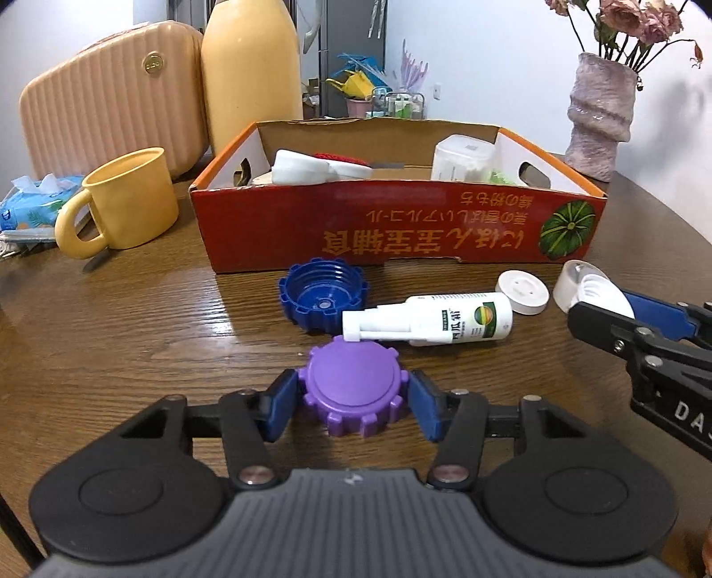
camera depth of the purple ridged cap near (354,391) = 15 cm
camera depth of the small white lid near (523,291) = 21 cm
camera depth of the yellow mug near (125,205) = 25 cm
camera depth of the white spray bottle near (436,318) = 17 cm
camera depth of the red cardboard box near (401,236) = 23 cm
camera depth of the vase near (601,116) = 40 cm
